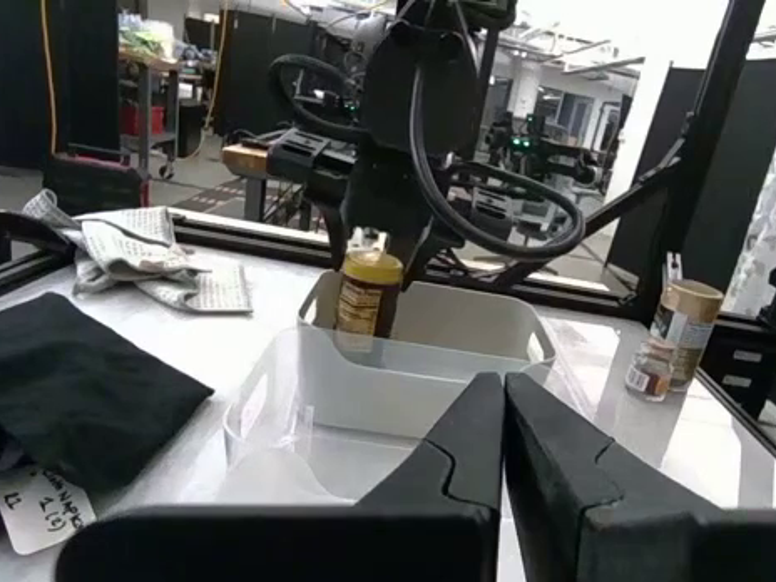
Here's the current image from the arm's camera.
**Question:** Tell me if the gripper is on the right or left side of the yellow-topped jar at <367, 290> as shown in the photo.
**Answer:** right

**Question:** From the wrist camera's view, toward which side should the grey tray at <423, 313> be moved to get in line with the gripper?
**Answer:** right

